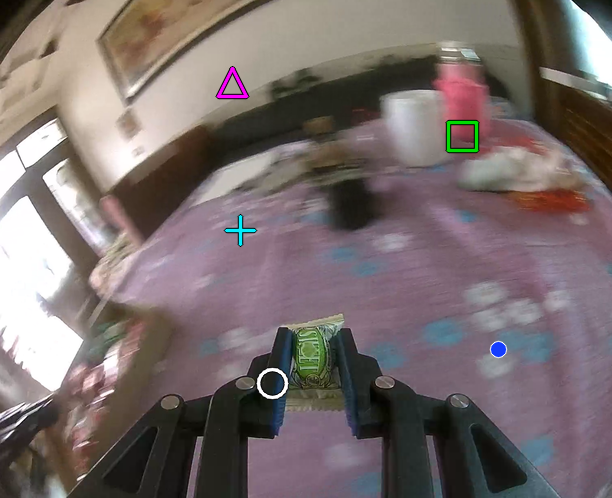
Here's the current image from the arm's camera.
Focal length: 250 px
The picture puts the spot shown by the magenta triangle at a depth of 143.3 centimeters.
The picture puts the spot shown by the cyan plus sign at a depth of 36.6 centimeters.
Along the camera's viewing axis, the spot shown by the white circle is 7.4 centimeters out.
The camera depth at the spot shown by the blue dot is 12.1 centimeters.
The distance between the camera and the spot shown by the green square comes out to 33.4 centimeters.
